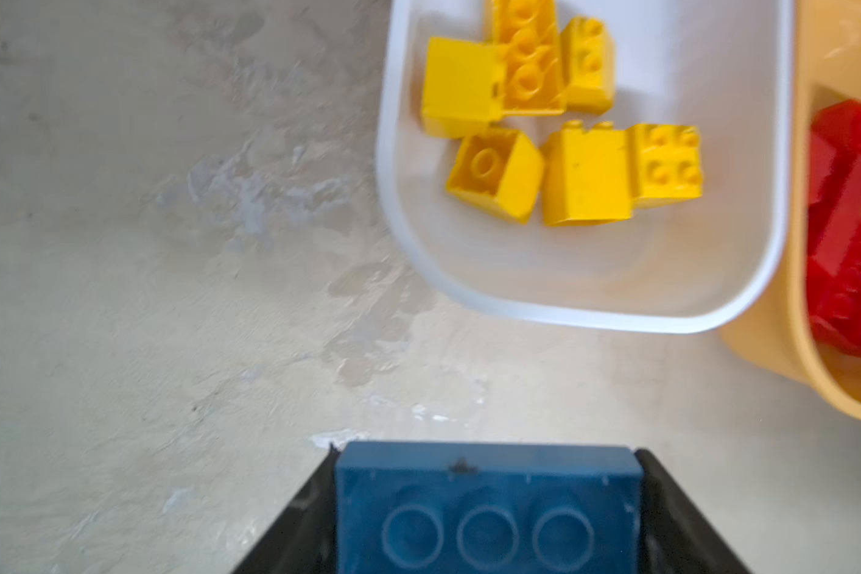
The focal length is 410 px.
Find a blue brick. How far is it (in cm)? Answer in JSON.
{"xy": [469, 527], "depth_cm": 7.6}
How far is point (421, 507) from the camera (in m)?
0.074
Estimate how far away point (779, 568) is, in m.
0.226
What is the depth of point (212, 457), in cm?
17.0
